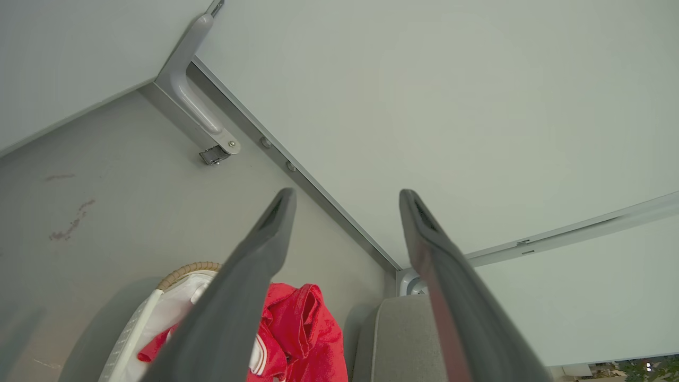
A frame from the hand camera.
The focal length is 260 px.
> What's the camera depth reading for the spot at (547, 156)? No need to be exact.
The spot at (547, 156) sits about 0.58 meters away.
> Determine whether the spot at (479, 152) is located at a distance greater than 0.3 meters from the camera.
yes
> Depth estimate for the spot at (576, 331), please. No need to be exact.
It's roughly 1.00 meters from the lens.
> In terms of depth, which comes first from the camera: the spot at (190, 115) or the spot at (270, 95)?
The spot at (190, 115).
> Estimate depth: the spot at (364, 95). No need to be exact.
Maybe 0.57 meters.
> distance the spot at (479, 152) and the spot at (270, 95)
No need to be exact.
Around 0.51 meters.
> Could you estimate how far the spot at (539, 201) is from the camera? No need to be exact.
0.66 meters from the camera.
